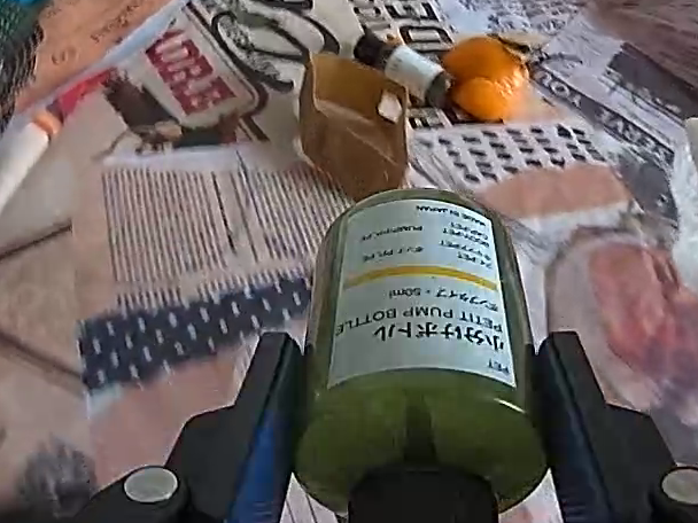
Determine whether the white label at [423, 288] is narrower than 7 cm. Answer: Yes.
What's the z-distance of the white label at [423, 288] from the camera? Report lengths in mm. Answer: 111 mm.
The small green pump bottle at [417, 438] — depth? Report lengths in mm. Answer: 97 mm.
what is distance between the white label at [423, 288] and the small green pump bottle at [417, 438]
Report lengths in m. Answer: 0.024 m.
